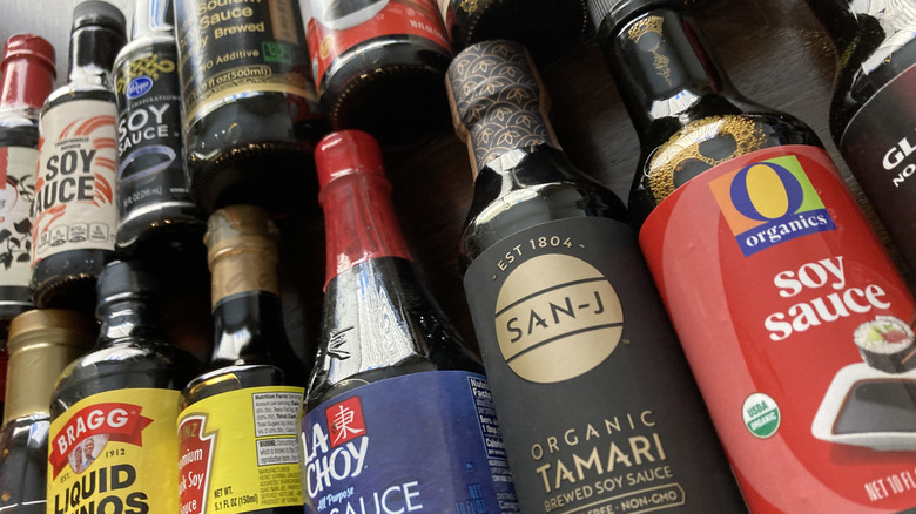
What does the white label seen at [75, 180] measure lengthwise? Approx. 0.076 metres.
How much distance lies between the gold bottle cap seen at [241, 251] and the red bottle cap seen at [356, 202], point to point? Approx. 0.064 metres.
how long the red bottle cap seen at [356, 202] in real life Approx. 0.056 metres.
